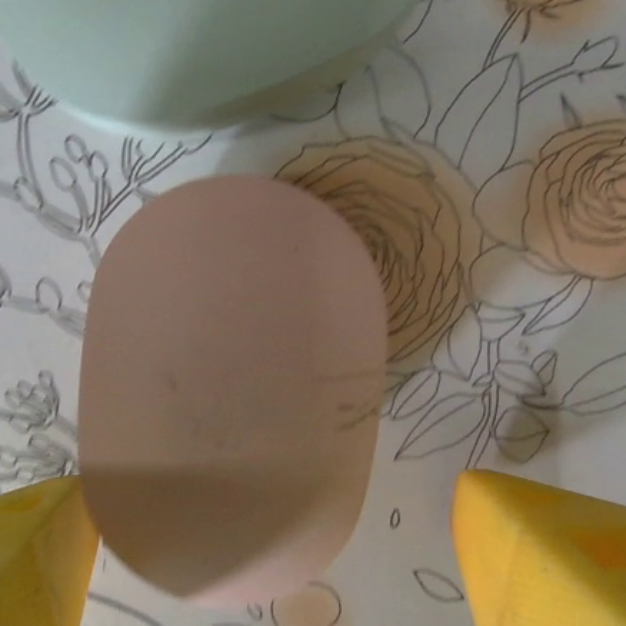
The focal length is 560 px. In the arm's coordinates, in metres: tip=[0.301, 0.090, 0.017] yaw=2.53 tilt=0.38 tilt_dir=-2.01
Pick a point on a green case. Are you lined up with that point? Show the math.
Green case: pixel (192, 20)
Where the gripper would land: (275, 502)
Offset right in the image ≈ -0.008 m
Offset up in the image ≈ 0.070 m
Image right, in the arm's axes = (cos(yaw), sin(yaw)) = (cos(2.53), sin(2.53)) = (-0.819, 0.574)
Image up, in the arm's axes = (-sin(yaw), cos(yaw)) = (-0.574, -0.819)
Move = offset right × image right + offset up × image up = -0.008 × (-0.819, 0.574) + 0.070 × (-0.574, -0.819) = (-0.034, -0.062) m
Target = tip + move = (0.301, 0.090) + (-0.034, -0.062) = (0.267, 0.028) m
Distance to move = √((-0.034)² + (-0.062)²) = 0.071 m
Lined up (within 0.02 m)? 0.071 ≥ 0.02, so no
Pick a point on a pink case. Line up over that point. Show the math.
Pink case: pixel (227, 376)
Where the gripper would land: (275, 502)
Offset right in the image ≈ -0.004 m
Offset up in the image ≈ 0.028 m
Image right, in the arm's axes = (cos(yaw), sin(yaw)) = (cos(2.53), sin(2.53)) = (-0.819, 0.574)
Image up, in the arm's axes = (-sin(yaw), cos(yaw)) = (-0.574, -0.819)
Move = offset right × image right + offset up × image up = -0.004 × (-0.819, 0.574) + 0.028 × (-0.574, -0.819) = (-0.013, -0.025) m
Target = tip + move = (0.301, 0.090) + (-0.013, -0.025) = (0.288, 0.065) m
Distance to move = √((-0.013)² + (-0.025)²) = 0.028 m
Lined up before the move (within 0.02 m)? 0.028 ≥ 0.02, so no
